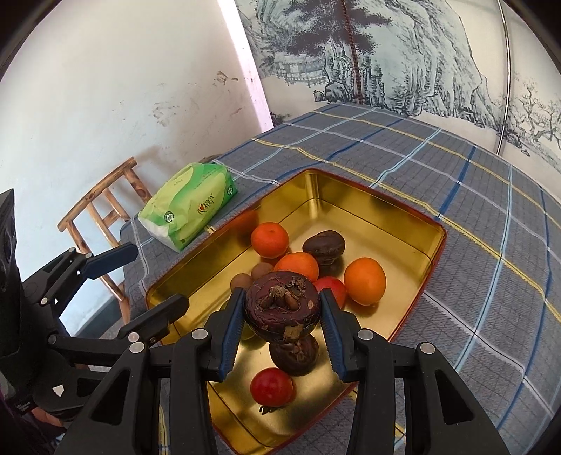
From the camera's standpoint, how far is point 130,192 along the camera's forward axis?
76.8 cm

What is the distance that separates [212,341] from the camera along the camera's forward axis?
0.246 feet

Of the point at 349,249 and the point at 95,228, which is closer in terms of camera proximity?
the point at 349,249

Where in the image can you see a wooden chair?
(97, 190)

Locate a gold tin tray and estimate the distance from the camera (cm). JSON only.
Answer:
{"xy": [368, 213], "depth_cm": 22.2}

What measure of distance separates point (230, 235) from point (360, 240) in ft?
0.457

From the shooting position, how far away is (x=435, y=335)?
0.139 m

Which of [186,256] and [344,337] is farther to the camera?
[186,256]

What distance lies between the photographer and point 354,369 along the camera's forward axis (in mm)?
62

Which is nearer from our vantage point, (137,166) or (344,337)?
(344,337)

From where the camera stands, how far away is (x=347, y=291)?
0.171 m

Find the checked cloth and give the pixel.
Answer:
[473, 196]

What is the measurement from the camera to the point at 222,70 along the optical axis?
0.755 meters

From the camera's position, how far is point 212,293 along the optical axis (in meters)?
0.220

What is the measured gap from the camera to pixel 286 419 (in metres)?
0.125

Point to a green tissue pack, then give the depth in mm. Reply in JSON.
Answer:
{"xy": [190, 204], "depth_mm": 263}

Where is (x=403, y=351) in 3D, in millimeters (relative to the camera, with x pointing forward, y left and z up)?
(68, -49, -46)

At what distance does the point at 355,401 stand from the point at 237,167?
1.313 ft

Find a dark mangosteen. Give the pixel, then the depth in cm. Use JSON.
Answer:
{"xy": [283, 308], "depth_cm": 10.5}

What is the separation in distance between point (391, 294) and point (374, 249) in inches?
2.09

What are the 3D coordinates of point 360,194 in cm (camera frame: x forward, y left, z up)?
(21.5, -8.4, 4.6)

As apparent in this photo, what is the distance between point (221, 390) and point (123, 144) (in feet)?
3.087
